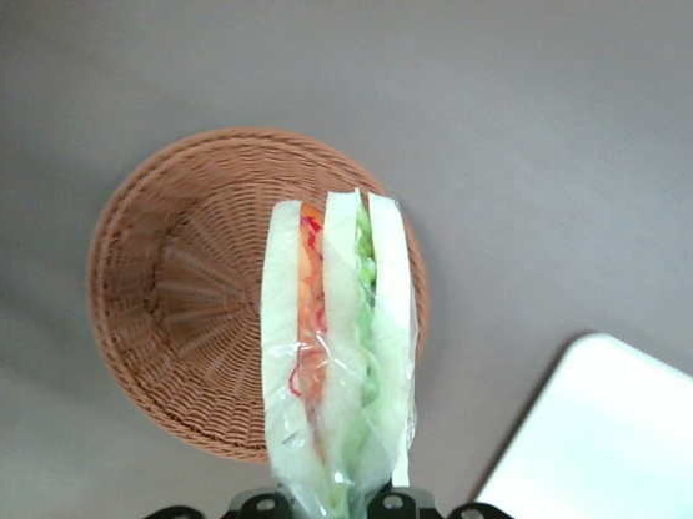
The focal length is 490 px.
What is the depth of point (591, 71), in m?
0.426
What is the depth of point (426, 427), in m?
0.502
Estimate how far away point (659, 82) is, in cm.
42.9
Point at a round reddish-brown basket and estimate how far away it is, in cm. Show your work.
Pixel: (176, 256)
Opposite edges: (149, 415), (276, 129)
Span in pixels = sqrt((276 - 149)^2 + (415 - 129)^2) = 313 px
Actual span ≈ 27.7 cm
Depth = focal length * actual span / span in pixels = 490 * 27.7 / 313 = 43.4 cm
